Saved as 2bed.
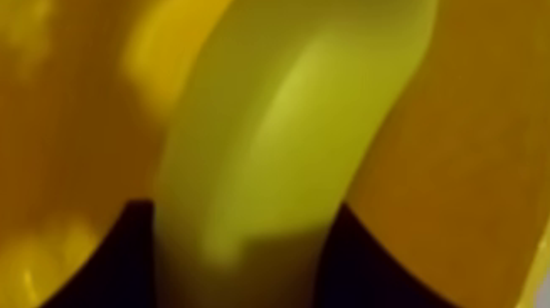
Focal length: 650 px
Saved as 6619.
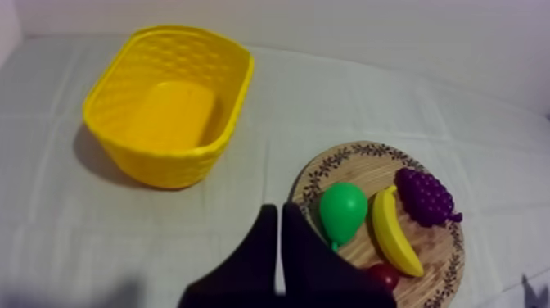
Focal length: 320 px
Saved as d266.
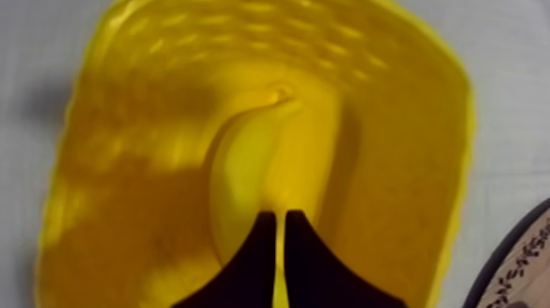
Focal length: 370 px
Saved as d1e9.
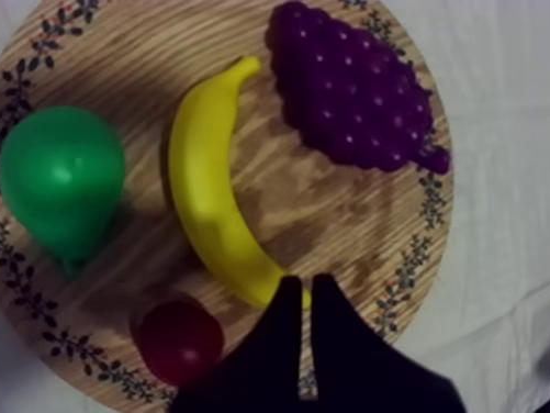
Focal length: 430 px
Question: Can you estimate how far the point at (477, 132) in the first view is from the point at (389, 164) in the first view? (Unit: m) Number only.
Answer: 0.042

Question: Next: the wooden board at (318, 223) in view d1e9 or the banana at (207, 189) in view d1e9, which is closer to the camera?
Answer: banana

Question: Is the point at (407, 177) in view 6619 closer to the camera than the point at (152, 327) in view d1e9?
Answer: No.

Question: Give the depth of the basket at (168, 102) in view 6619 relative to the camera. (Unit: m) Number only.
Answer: 0.497

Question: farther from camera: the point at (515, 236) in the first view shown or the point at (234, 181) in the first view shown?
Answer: point at (515, 236) in the first view shown

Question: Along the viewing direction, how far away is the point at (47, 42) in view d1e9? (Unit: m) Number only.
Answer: 0.219

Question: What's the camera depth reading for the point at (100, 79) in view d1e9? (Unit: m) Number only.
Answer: 0.235

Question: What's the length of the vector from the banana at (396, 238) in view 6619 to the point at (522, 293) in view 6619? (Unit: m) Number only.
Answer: 0.352

